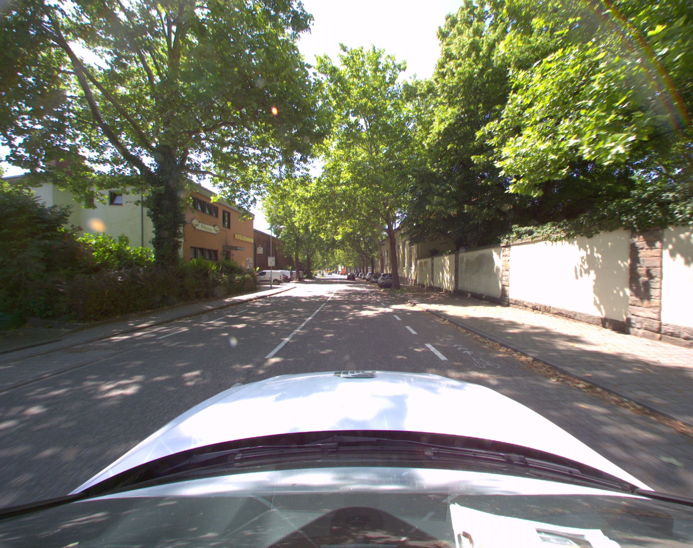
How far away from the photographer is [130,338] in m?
6.23

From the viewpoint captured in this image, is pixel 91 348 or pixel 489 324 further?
pixel 489 324

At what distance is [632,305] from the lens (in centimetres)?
575

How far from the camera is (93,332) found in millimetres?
6762

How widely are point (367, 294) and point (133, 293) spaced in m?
13.4

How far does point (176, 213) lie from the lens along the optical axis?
11324mm

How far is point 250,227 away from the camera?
28.0 metres

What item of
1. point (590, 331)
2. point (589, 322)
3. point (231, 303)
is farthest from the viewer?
point (231, 303)

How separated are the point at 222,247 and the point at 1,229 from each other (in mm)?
13733

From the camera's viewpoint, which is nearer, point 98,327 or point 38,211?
point 98,327

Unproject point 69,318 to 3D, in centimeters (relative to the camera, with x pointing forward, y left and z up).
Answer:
(737, 800, -129)

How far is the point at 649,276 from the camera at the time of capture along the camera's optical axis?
5398 mm

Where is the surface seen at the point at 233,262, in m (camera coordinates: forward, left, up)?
(19.48, 8.87, 0.74)

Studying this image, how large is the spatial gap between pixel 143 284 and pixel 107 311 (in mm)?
1329

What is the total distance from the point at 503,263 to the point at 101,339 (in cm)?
1367

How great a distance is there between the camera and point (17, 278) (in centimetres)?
807

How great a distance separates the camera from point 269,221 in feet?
135

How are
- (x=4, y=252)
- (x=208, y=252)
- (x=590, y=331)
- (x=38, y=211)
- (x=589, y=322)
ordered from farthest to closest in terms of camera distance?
(x=208, y=252) > (x=38, y=211) > (x=4, y=252) > (x=589, y=322) > (x=590, y=331)

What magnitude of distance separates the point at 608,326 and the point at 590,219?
2.88 m

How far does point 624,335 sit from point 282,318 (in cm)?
896

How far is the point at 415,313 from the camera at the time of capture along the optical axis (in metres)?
9.65

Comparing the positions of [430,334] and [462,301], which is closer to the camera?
[430,334]

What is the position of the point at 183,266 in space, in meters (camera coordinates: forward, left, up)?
(13.33, 8.63, 0.29)
